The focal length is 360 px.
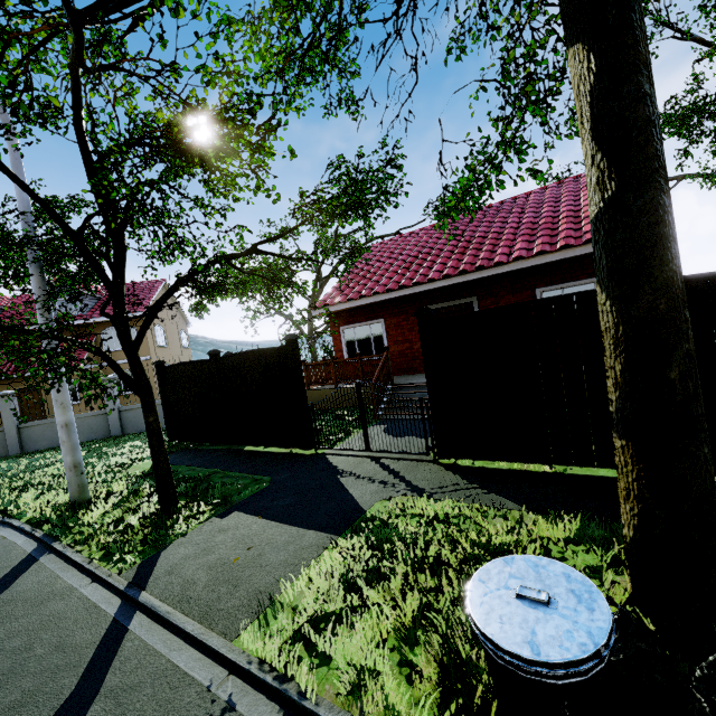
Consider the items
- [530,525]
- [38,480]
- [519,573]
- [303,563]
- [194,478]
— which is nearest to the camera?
[519,573]

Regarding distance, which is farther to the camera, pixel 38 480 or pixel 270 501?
pixel 38 480

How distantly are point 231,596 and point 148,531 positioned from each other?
2622 millimetres

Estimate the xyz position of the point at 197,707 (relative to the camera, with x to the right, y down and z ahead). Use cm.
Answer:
(-116, 252, 258)

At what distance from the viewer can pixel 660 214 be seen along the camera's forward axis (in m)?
2.29

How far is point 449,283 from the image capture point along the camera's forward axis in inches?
424

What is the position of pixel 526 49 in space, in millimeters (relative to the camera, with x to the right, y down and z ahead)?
(2394, -4382, 5090)

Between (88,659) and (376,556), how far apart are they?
8.96 feet

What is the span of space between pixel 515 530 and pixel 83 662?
428 centimetres

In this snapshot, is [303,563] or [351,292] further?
[351,292]

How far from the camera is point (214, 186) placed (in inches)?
240

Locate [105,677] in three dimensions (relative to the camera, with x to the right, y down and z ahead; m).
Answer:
(-2.08, 2.63, 2.95)

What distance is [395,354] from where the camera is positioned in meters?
12.8

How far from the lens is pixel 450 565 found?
339 cm

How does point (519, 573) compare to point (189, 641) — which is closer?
point (519, 573)

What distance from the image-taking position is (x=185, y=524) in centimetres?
550

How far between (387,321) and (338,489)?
799 cm

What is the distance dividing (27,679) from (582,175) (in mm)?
17349

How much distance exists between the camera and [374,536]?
13.1ft

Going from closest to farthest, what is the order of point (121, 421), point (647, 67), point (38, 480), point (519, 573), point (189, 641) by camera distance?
point (519, 573), point (647, 67), point (189, 641), point (38, 480), point (121, 421)

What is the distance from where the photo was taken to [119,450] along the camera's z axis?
11.8 meters

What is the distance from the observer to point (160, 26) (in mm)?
3561

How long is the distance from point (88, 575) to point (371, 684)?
14.0 feet
